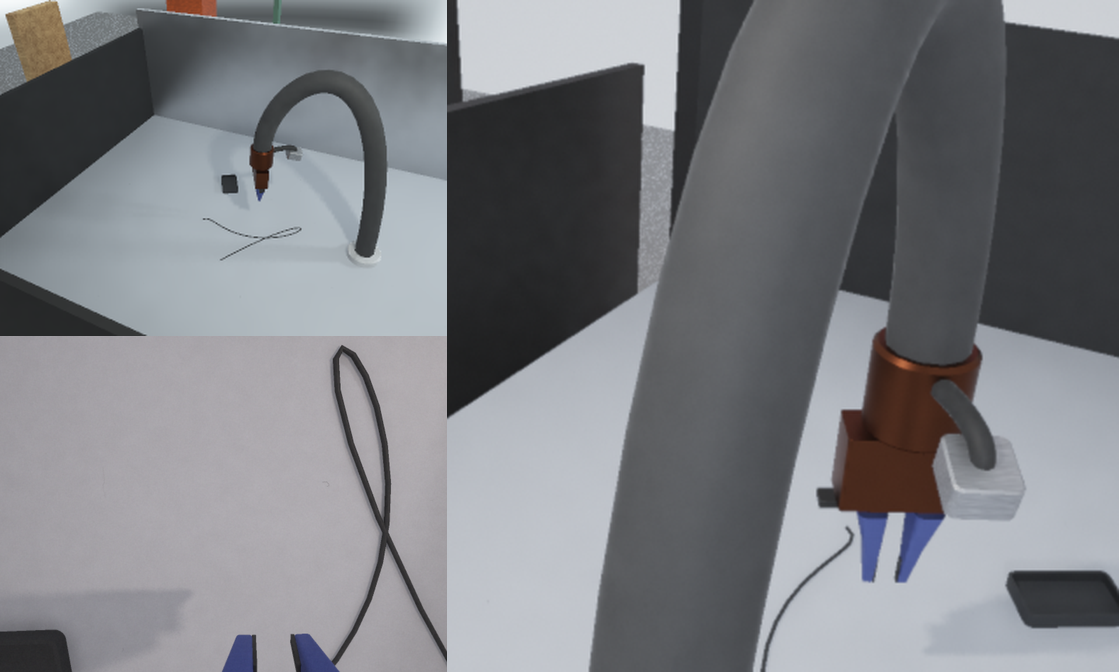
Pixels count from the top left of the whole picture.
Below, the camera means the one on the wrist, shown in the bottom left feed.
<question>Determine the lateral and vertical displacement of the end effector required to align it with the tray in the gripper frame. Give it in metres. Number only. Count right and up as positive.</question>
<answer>-0.176, -0.068</answer>
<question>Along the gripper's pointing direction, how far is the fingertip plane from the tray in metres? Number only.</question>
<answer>0.088</answer>
